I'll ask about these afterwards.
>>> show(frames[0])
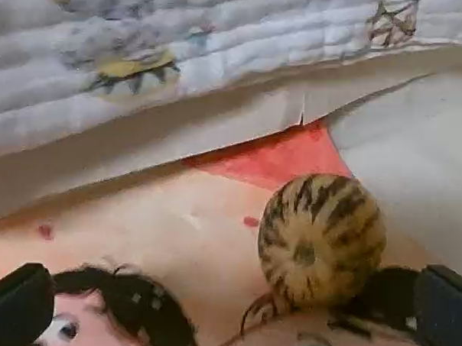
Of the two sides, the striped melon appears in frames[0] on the right.
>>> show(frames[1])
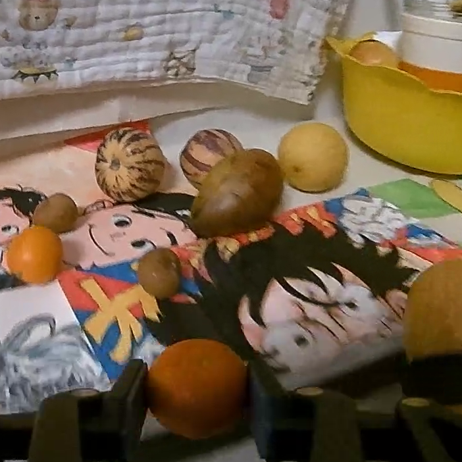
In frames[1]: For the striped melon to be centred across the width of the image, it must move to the right.
